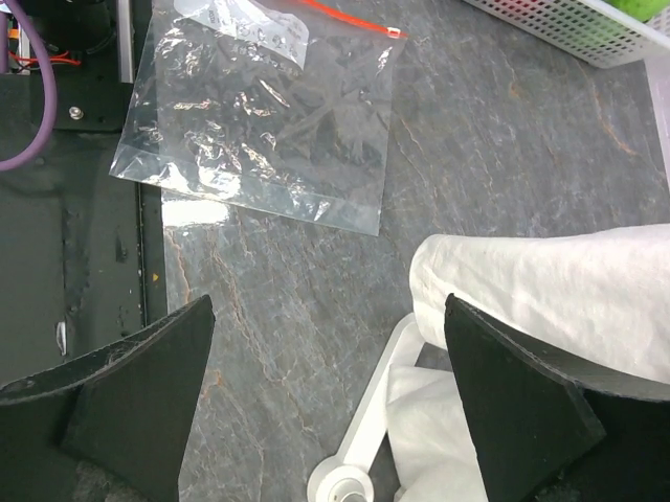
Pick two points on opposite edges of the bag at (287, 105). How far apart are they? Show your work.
Real size ≈ 26.3 cm
Edges: (138, 72), (387, 128)
Apparent size = sqrt((387 - 138)^2 + (128 - 72)^2) = 255 px
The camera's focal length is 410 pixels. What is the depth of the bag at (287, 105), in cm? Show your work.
Depth = focal length * real size / apparent size = 410 * 26.3 / 255 = 42.3 cm
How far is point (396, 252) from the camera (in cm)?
45.0
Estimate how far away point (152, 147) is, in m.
0.386
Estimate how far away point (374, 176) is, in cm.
45.4
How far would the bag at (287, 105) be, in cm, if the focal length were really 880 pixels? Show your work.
Depth = focal length * real size / apparent size = 880 * 26.3 / 255 = 90.8 cm
